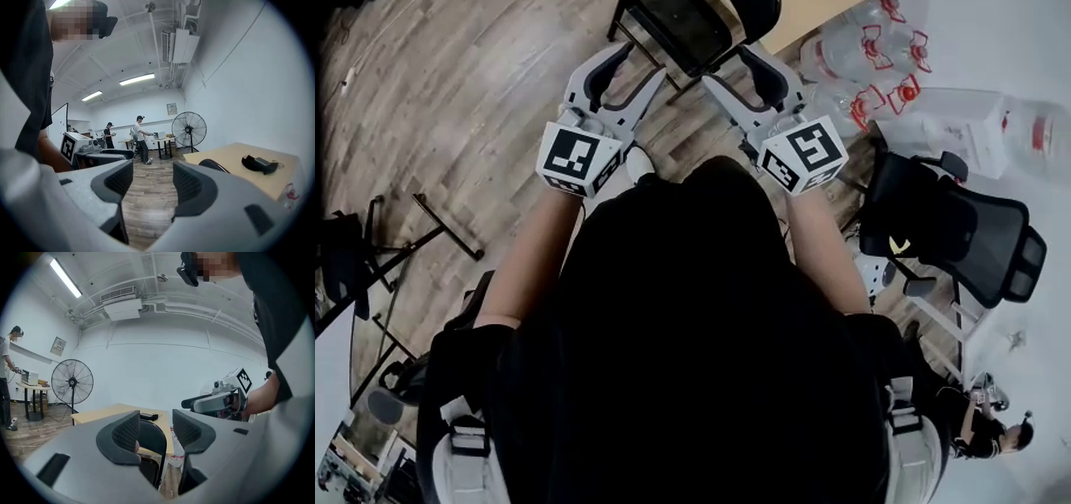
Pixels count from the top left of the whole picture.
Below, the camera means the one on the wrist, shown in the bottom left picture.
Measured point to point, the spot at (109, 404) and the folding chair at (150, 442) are 5.3 feet apart.
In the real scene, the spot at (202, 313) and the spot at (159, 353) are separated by 4.7 feet, point to point.
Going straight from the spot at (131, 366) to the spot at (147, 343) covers 2.2 feet.
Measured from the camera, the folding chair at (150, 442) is 1.3 feet away.
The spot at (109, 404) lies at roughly 5.0 feet from the camera.
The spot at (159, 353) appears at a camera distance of 5.4 feet.
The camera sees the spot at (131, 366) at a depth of 5.4 feet.
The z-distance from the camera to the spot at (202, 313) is 4.1 feet.
